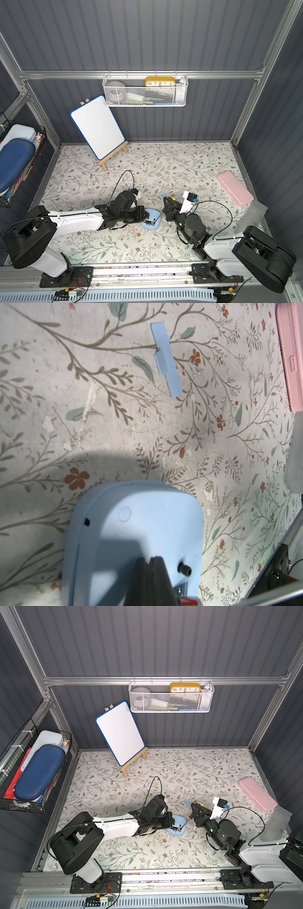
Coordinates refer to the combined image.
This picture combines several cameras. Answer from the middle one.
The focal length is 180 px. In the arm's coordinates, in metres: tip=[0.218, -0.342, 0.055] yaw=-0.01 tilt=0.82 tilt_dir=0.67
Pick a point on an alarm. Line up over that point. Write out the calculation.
Alarm: at (134, 523)
Spot straight below the gripper: (108, 541)
Offset right in the image ≈ -0.008 m (measured parallel to the ground, though from here the point appears right of the landing spot)
Offset up in the image ≈ 0.022 m
Image right, in the arm's axes = (cos(yaw), sin(yaw)) = (cos(-0.01), sin(-0.01)) = (1.000, -0.010)
Image up, in the arm's axes = (-sin(yaw), cos(yaw)) = (0.010, 1.000)
Move = offset right × image right + offset up × image up = -0.008 × (1.000, -0.010) + 0.022 × (0.010, 1.000) = (-0.008, 0.022) m
Goal = tip + move = (0.218, -0.342) + (-0.008, 0.022) = (0.210, -0.320) m
Length of the move = √((-0.008)² + 0.022²) = 0.023 m
Already lined up (within 0.02 m)? 0.023 ≥ 0.02, so no
